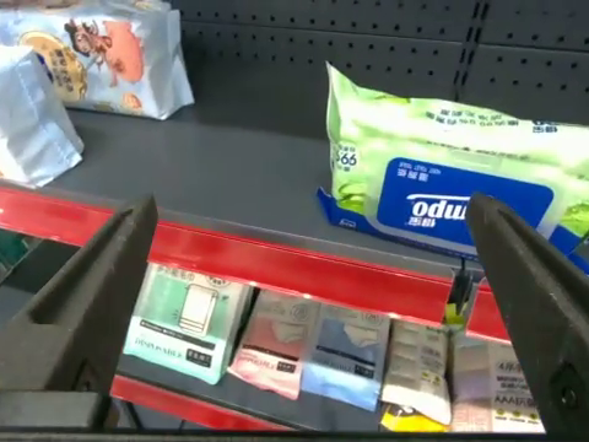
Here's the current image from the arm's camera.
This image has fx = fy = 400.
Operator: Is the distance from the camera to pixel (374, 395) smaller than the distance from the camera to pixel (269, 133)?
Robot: no
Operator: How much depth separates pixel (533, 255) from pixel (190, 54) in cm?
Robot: about 43.2 cm
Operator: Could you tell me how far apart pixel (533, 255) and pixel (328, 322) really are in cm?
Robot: about 58.7 cm
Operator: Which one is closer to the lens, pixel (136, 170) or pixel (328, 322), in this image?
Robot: pixel (136, 170)
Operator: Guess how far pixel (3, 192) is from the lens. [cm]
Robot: about 36.2 cm
